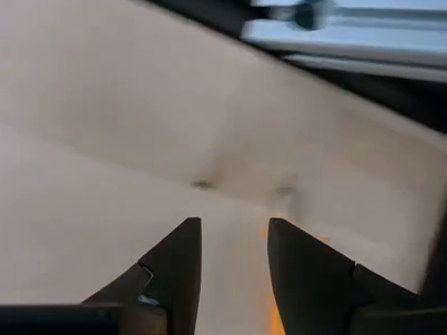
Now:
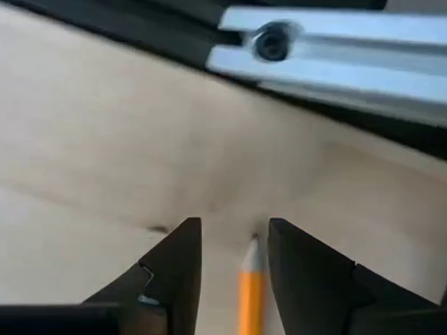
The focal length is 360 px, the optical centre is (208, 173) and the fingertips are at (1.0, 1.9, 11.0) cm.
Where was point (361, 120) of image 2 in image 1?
[364, 91]
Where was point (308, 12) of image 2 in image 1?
out of view
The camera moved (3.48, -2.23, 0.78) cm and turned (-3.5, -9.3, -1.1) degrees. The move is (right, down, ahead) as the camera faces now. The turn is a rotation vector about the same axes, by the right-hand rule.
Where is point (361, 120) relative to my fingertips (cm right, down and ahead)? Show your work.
In image 1: (364, 91)
Lens distortion: small
With the camera's turn undone = (364, 91) rotated by (3.5, 9.3, 1.1) degrees = (445, 63)
Parallax in x = 445 - 361 = 84 px
Pixels from centre = 445 - 208 = 237 px
Depth = (focal length * move right - pixels from centre * move ahead) / parallax = (360 * 3.48 - 237 * 0.78) / 84 = (1252.8 - 184.86) / 84 = 1067.94 / 84 = 12.7 cm
Right of the camera = (x - centre x) * depth / focal length = (361 - 208) * 12.7 / 360 = 5.4 cm
Down from the camera = (y - centre y) * depth / focal length = (120 - 173) * 12.7 / 360 = -1.9 cm
Offset = (right, down, depth) - fingertips = (5.4, -1.9, 12.7) - (1.0, 1.9, 11.0) = (4.4, -3.8, 1.7) cm
Between the fingers? no
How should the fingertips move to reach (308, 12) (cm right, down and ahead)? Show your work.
In image 1: out of view, so can't triangulate
Depth ~ 9.9 cm
Right of the camera = (x - centre x) * depth / focal length = (308 - 208) * 9.9 / 360 = 2.8 cm
Down from the camera = (y - centre y) * depth / focal length = (12 - 173) * 9.9 / 360 = -4.4 cm
Offset = (right, down, depth) - fingertips = (2.8, -4.4, 9.9) - (1.0, 1.9, 11.0) = (1.8, -6.3, -1.1) cm
Between the fingers? no
